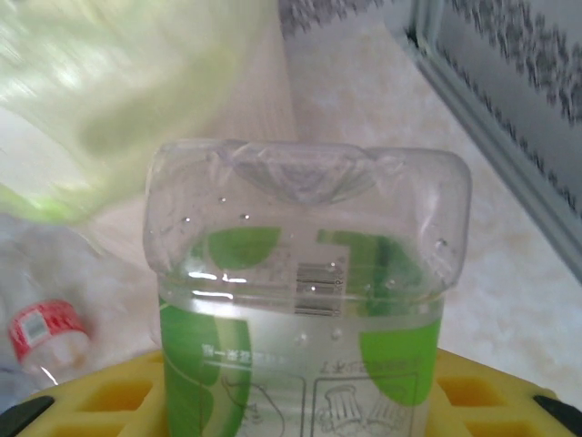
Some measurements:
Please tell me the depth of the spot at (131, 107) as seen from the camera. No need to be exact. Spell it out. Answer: sixteen centimetres
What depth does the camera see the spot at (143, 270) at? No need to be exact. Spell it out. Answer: forty-three centimetres
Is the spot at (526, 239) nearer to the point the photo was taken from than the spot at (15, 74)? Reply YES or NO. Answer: NO
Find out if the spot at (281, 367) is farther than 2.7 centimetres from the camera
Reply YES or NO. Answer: YES
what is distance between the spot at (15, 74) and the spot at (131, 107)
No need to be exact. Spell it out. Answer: four centimetres
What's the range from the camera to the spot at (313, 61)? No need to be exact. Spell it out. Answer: fifty-seven centimetres
